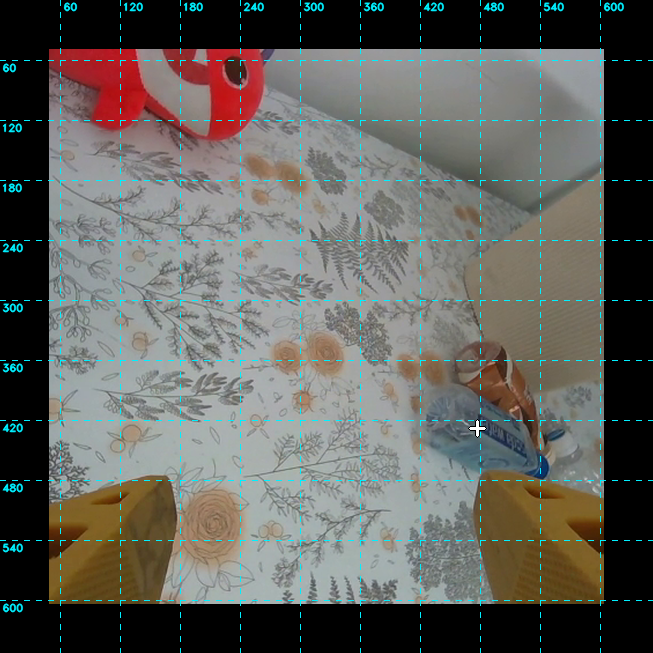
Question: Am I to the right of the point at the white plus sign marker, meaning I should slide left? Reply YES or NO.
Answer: NO

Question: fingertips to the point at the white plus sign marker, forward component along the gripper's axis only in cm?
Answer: 25.7 cm

